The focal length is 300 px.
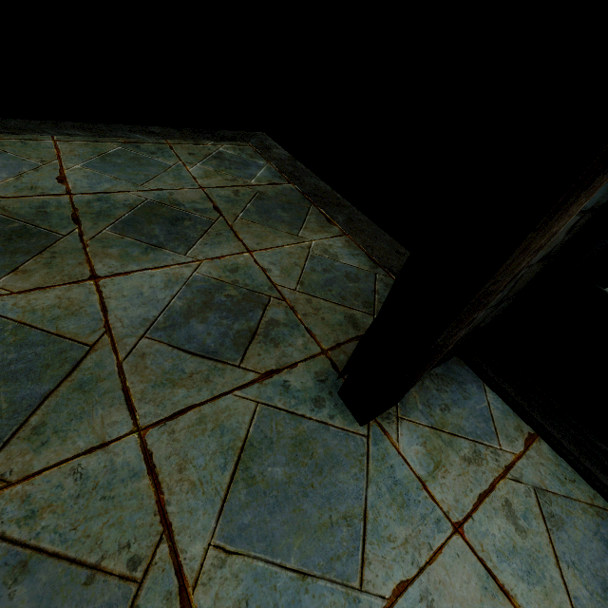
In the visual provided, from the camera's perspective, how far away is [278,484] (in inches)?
59.8

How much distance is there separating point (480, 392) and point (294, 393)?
1.41 m

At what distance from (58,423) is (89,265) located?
1.20 m

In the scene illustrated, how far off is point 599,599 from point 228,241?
3.25m

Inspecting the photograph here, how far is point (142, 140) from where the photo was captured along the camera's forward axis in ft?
12.8

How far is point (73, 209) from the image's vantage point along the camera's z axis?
263cm

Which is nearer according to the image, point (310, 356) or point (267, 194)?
point (310, 356)

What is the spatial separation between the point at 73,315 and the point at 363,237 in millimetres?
2668

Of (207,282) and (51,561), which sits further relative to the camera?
(207,282)

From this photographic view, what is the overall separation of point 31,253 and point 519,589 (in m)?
3.52

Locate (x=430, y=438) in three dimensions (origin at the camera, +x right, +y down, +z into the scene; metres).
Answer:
(0.79, 0.84, 1.90)

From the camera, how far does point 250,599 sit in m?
1.21

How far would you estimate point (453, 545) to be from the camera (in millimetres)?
1512

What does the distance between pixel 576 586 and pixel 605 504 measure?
0.62 meters

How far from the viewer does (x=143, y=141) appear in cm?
389

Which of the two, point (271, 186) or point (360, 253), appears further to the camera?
point (271, 186)

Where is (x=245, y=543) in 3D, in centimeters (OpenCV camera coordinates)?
(-26, 105, 133)

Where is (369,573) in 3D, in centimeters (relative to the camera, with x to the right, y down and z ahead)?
(29, 120, 136)

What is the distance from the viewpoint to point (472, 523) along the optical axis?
5.26 ft

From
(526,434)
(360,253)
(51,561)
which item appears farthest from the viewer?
(360,253)

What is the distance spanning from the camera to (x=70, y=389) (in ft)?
5.27

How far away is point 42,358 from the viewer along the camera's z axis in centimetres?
168

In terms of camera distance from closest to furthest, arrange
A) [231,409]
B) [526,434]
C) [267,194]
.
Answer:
[231,409]
[526,434]
[267,194]
